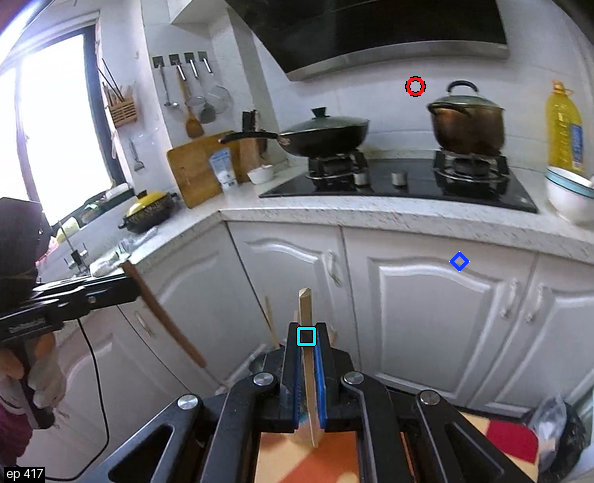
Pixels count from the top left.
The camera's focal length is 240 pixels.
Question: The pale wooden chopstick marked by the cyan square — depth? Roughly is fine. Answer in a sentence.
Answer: Measured from the camera, the pale wooden chopstick marked by the cyan square is 11 cm away.

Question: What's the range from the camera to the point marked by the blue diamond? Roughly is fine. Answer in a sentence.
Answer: Relative to the camera, the point marked by the blue diamond sits at a depth of 41 cm.

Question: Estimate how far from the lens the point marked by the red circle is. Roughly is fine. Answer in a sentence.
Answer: The point marked by the red circle sits 72 cm from the camera.

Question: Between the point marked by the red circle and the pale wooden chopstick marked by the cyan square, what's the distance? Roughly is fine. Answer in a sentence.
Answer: The vector from the point marked by the red circle to the pale wooden chopstick marked by the cyan square has a length of 100 cm.

